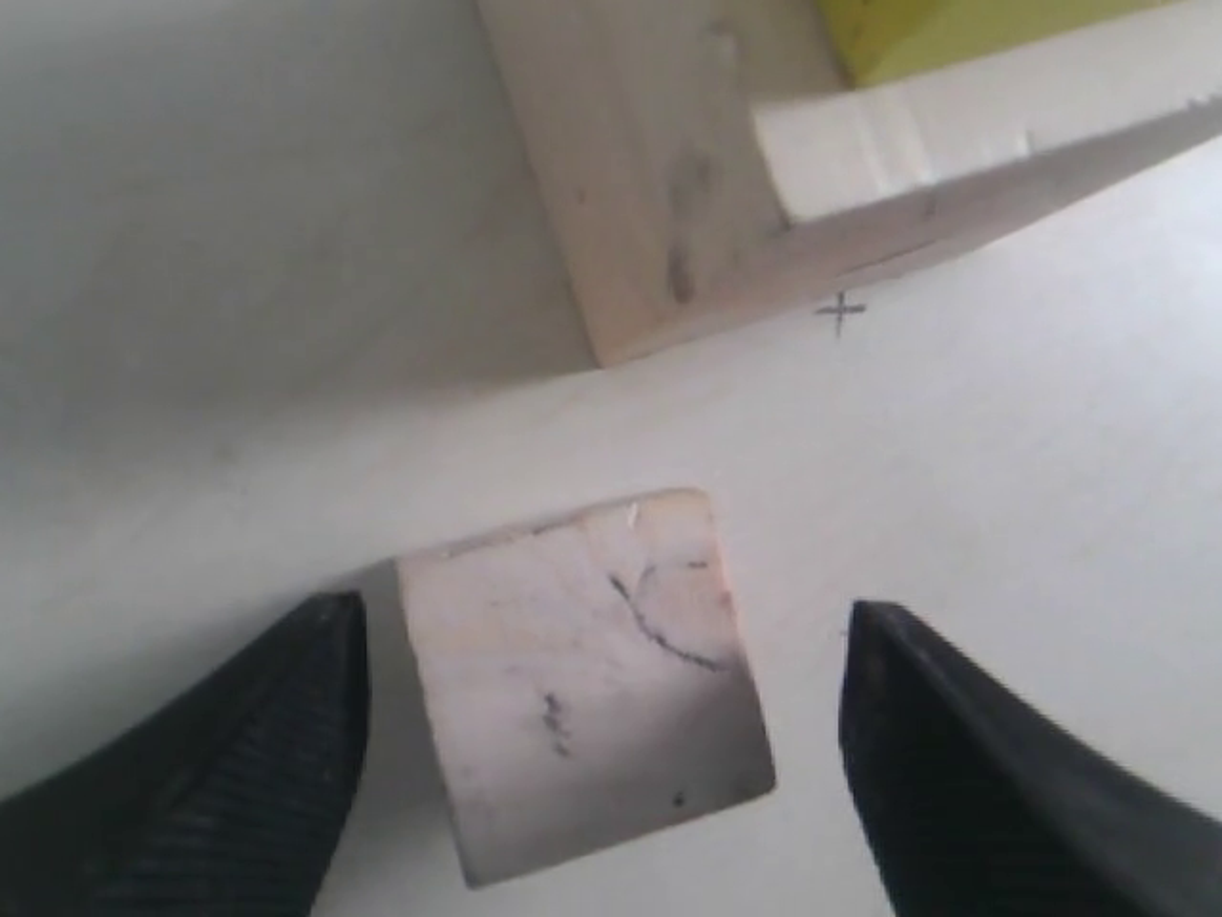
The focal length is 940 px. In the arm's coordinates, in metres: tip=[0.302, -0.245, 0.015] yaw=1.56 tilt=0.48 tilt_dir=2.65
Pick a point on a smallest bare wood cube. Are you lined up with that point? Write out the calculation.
Smallest bare wood cube: at (571, 677)
Where the gripper would land: (620, 666)
Offset right in the picture ≈ -0.007 m
Offset up in the picture ≈ 0.000 m
Picture right, in the arm's axes = (cos(yaw), sin(yaw)) = (cos(1.56), sin(1.56)) = (0.011, 1.000)
Picture up, in the arm's axes = (-sin(yaw), cos(yaw)) = (-1.000, 0.011)
Move = offset right · picture right + offset up · picture up = -0.007 · (0.011, 1.000) + 0.000 · (-1.000, 0.011) = (0.000, -0.007) m
Target = tip + move = (0.302, -0.245) + (0.000, -0.007) = (0.302, -0.252) m
Distance to move = √(0.000² + (-0.007)²) = 0.007 m
Lined up (within 0.02 m)? 0.007 < 0.02, so yes
